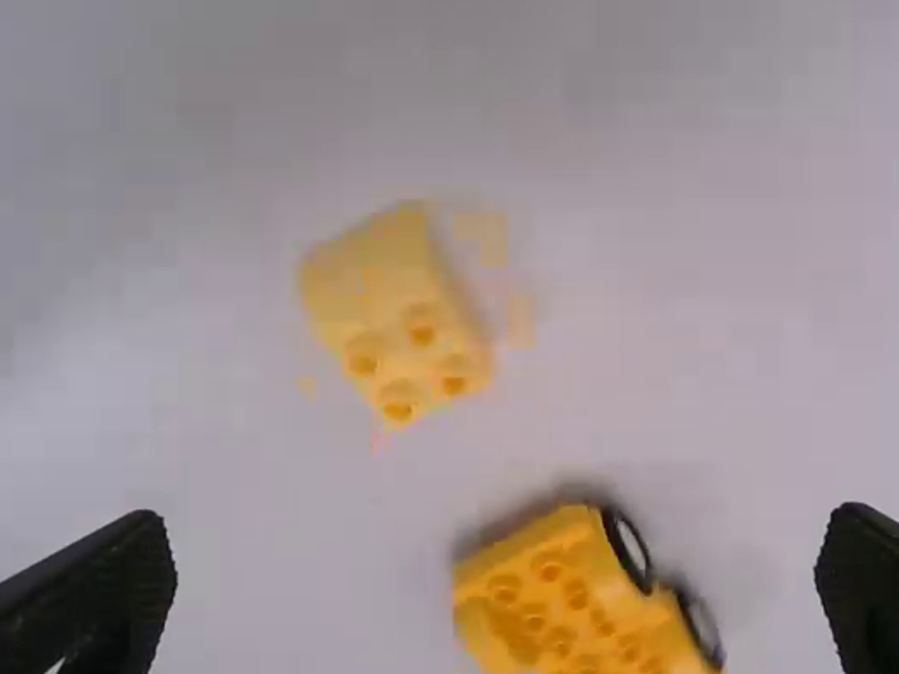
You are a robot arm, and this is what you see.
Q1. Two claims: the light yellow block at (386,302) is to the left of the toy car, or the light yellow block at (386,302) is to the right of the toy car, from the camera's view. Which direction appears in the true claim: left or right?
A1. left

Q2. If you tore the picture into two strips with a vertical tear separating the toy car from the light yellow block at (386,302), which strip would the toy car be on, the left or right strip?
A2. right

Q3. If this photo were rotated 180 degrees, which would then sit nearer the bottom edge, the light yellow block at (386,302) or the toy car?
A3. the light yellow block

Q4. If pixel rows were numbered from the bottom of the photo upward, which of the light yellow block at (386,302) or the toy car would sit on a lower-numbered row?
A4. the toy car

